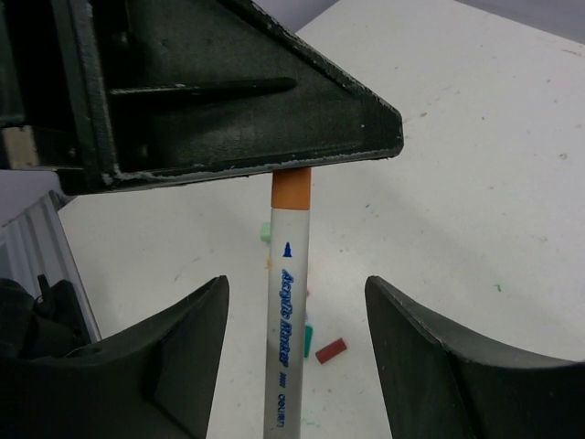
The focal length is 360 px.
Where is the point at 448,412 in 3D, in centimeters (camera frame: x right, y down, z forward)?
(2.8, 3.5, 6.7)

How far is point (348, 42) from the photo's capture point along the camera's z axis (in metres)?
0.578

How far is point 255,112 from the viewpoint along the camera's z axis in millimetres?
102

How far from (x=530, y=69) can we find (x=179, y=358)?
540 millimetres

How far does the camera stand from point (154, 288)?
0.451 meters

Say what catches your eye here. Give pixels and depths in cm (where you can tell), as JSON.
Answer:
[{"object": "red cap", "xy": [331, 350], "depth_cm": 35.0}, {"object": "mint cap", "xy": [264, 234]}, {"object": "white-barrelled pen", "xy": [288, 311], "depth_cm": 11.6}]

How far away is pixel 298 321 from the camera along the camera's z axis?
117 millimetres

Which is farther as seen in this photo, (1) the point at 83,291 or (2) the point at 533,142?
(1) the point at 83,291

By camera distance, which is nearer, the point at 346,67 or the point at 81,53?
the point at 81,53

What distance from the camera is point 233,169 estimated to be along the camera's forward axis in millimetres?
100

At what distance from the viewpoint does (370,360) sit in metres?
0.341

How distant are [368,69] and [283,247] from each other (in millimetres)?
497

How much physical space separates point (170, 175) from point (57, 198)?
2.057 feet

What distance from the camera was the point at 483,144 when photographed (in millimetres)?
420

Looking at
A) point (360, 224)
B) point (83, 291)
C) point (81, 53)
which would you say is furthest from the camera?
point (83, 291)

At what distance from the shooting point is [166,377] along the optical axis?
0.080 m

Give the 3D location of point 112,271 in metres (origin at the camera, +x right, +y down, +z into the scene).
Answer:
(-0.253, 0.062, 0.484)

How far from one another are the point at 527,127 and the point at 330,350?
1.116 ft
